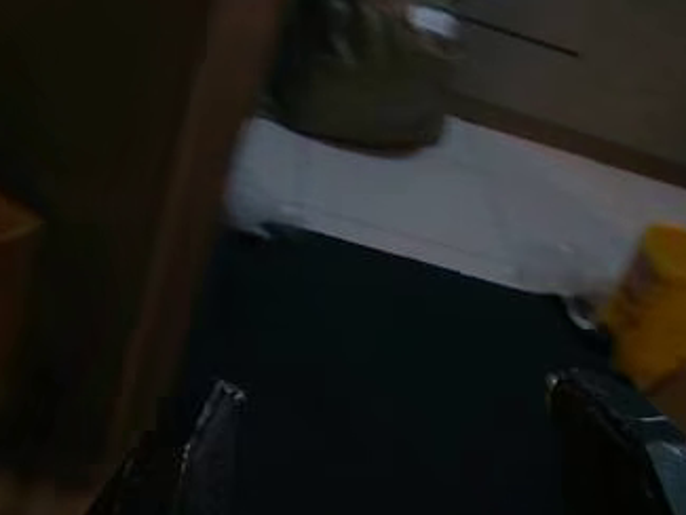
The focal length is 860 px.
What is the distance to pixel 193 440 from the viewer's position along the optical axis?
8.8cm

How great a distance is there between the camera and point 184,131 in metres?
0.836

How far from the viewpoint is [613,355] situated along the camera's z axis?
1.666 metres

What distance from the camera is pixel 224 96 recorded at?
0.824 m

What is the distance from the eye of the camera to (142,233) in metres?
0.887

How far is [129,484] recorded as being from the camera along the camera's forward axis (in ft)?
0.265

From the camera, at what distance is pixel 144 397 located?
995 millimetres

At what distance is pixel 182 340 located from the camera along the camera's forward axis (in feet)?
3.141
